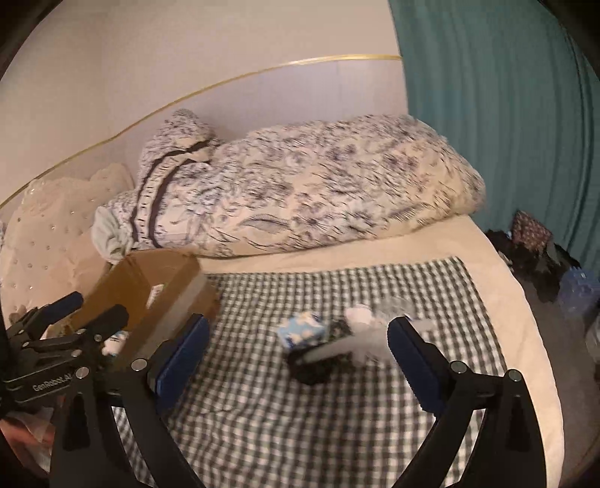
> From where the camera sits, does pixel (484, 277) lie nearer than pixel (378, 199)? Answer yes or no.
yes
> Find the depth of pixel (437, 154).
54 cm
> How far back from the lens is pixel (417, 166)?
54 cm
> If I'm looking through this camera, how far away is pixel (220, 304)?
47 cm
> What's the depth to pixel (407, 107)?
90 cm
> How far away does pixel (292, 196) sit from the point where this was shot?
55 cm
